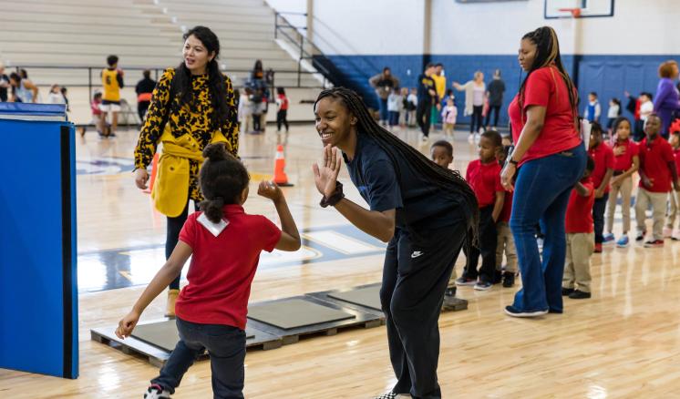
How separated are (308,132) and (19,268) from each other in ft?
60.1

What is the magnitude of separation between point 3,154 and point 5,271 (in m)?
0.55

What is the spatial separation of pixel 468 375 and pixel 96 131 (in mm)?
17809

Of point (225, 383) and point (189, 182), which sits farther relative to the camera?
point (189, 182)

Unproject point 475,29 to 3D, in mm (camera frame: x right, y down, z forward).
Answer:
(3914, -4916, 25703)

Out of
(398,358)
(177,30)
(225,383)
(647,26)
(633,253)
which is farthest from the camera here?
(177,30)

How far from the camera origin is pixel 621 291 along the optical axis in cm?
633

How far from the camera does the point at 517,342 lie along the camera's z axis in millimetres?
5004

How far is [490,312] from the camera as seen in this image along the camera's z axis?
5.67 meters

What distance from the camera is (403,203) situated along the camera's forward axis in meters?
3.46

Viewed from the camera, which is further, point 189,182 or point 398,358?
point 189,182

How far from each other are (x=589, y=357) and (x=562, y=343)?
0.27m

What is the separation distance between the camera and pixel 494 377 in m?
4.38

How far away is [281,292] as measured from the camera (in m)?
6.02

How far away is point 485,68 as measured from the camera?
25.5 m

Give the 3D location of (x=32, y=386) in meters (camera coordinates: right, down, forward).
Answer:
(-1.40, 0.86, 4.06)

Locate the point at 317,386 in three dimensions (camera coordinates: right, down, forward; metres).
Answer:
(-0.10, 0.88, 4.17)

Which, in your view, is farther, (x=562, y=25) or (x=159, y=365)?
(x=562, y=25)

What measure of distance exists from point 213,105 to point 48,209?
137 centimetres

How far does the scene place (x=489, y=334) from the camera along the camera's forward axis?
515cm

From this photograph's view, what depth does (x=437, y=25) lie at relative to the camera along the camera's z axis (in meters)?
26.8

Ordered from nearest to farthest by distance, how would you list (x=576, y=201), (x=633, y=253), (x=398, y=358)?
1. (x=398, y=358)
2. (x=576, y=201)
3. (x=633, y=253)

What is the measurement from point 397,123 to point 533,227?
20.2 m
